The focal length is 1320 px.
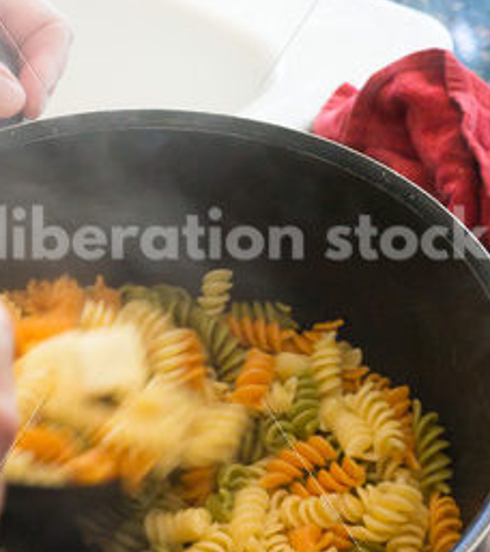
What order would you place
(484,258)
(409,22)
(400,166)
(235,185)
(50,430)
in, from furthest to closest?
(409,22) > (400,166) > (235,185) > (484,258) > (50,430)

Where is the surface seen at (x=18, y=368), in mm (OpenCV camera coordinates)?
(-86, 35, 498)

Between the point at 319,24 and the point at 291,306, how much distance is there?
388mm

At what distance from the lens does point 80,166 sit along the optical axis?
70cm

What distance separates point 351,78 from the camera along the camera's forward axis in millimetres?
1080

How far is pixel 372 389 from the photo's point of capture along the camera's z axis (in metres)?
0.81

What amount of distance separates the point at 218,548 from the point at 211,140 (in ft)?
0.71

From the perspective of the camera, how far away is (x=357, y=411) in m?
0.80

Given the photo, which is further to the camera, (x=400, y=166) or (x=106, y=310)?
(x=400, y=166)

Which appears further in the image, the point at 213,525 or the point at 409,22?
the point at 409,22

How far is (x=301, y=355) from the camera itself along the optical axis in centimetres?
83

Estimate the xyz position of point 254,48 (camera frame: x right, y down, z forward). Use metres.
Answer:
(0.01, -0.20, 1.13)

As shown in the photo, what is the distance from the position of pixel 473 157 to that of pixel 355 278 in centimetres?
17

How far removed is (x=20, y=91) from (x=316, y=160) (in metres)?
0.17

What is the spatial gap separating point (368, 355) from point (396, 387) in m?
0.03

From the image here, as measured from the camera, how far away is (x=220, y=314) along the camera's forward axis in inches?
32.7

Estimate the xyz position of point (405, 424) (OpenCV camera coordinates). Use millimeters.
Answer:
(94, 87, 791)

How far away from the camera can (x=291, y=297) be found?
2.77ft

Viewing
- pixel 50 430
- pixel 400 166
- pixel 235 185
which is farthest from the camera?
pixel 400 166

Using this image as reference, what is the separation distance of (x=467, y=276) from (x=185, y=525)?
193 millimetres

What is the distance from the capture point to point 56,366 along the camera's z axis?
1.92 ft

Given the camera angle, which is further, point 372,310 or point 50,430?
point 372,310

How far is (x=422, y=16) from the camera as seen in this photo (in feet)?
3.81
